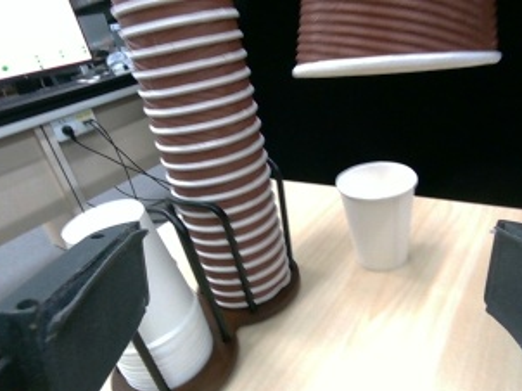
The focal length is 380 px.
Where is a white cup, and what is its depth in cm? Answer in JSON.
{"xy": [377, 185], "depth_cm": 37.9}
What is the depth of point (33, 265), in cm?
191.5
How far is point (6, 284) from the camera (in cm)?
180.2
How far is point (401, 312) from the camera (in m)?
0.33
